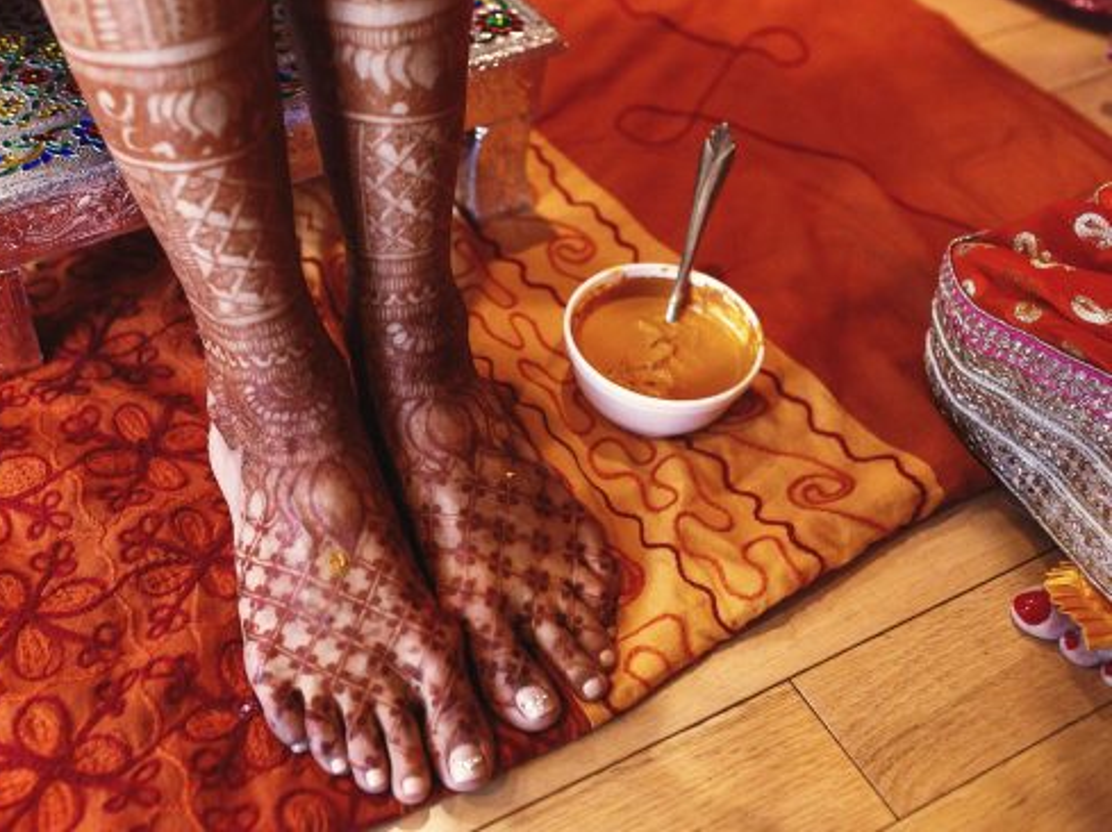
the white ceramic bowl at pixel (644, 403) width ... 10.4 cm.
